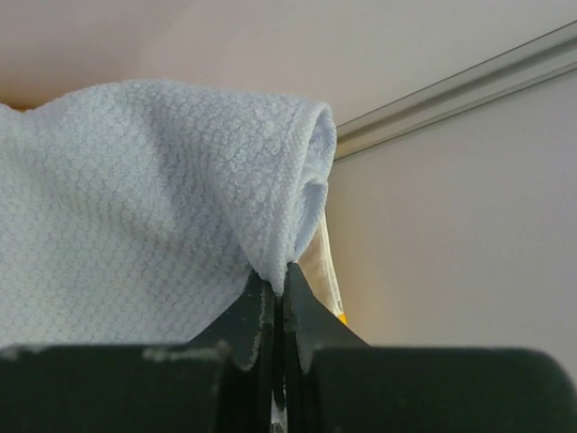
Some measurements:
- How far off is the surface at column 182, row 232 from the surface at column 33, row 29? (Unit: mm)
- The distance is about 131 millimeters.
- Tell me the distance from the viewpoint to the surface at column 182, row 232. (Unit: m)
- It's roughly 0.147 meters from the lens.
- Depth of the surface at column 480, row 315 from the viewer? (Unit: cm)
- It's 38.3 centimeters away.
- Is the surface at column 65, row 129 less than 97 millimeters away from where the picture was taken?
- no
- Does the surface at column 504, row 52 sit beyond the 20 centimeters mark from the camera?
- yes
